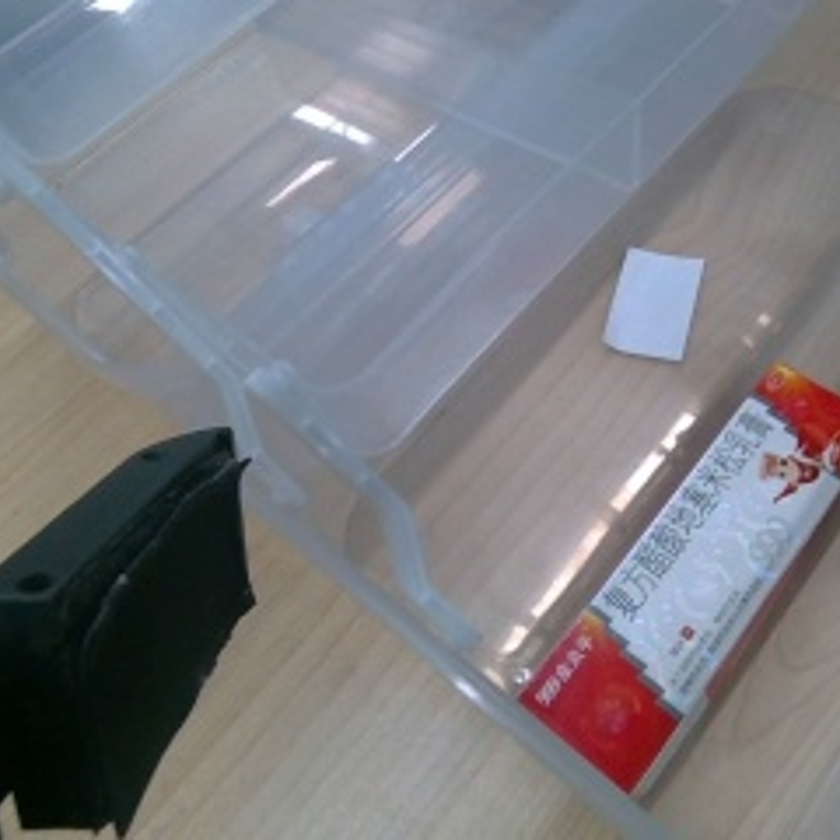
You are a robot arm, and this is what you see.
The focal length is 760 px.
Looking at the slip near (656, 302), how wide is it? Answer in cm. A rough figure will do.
around 3 cm
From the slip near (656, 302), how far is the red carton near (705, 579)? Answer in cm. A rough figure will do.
around 12 cm
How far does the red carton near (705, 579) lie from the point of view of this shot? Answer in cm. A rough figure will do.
around 22 cm
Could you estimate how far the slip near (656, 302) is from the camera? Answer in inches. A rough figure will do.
around 12 in
